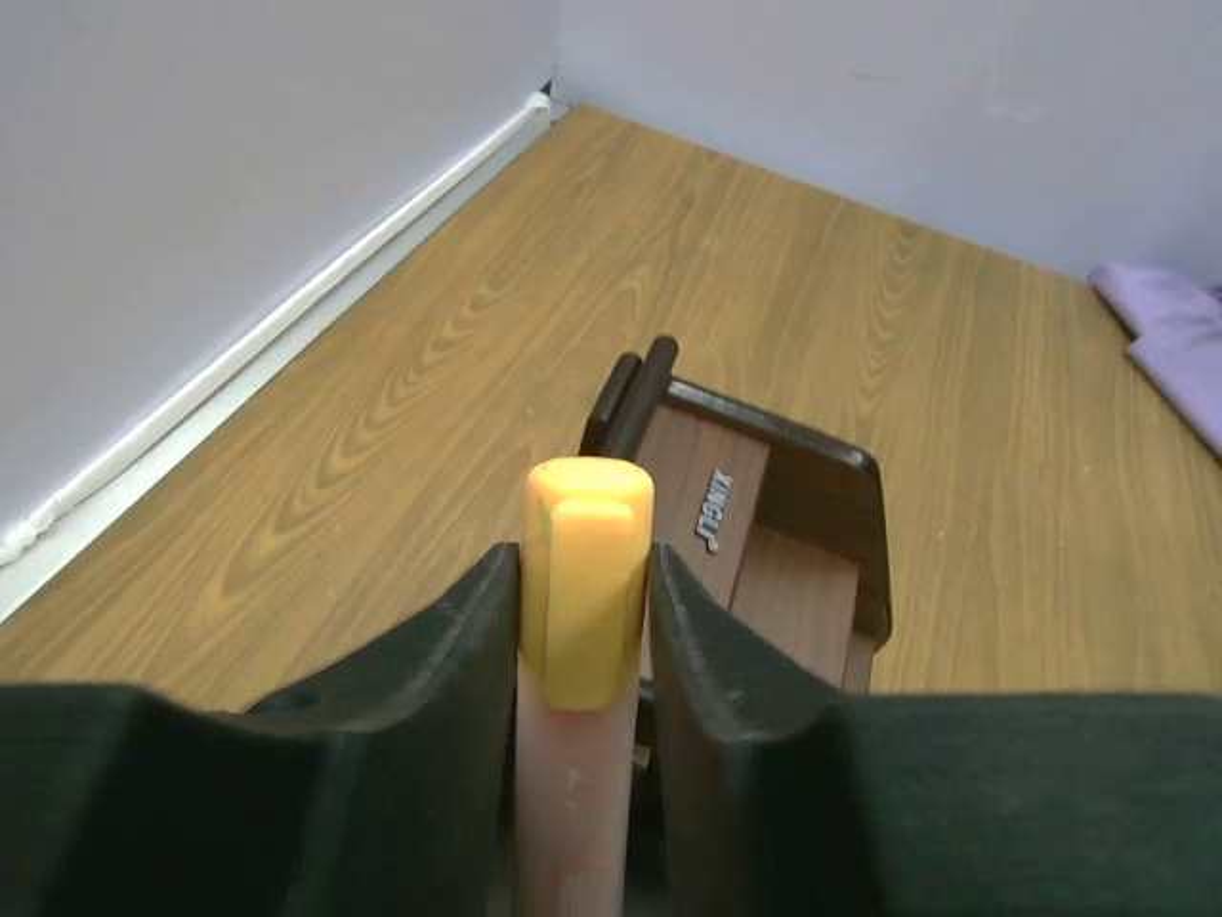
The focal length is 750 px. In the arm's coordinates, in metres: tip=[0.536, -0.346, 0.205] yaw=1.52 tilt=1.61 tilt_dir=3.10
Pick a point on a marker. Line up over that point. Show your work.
Marker: at (587, 530)
Spot straight below the gripper: (584, 561)
Offset right in the image ≈ -0.001 m
Offset up in the image ≈ -0.007 m, ignoring height (the point only appears above the landing spot because of the viewpoint)
Image right, in the arm's axes = (cos(yaw), sin(yaw)) = (cos(1.52), sin(1.52)) = (0.051, 0.999)
Image up, in the arm's axes = (-sin(yaw), cos(yaw)) = (-0.999, 0.051)
Move = offset right × image right + offset up × image up = -0.001 × (0.051, 0.999) + (-0.007) × (-0.999, 0.051) = (0.007, -0.001) m
Target = tip + move = (0.536, -0.346) + (0.007, -0.001) = (0.543, -0.347) m
Distance to move = √(0.007² + (-0.001)²) = 0.007 m
Already lined up (within 0.02 m)? 0.007 < 0.02, so yes
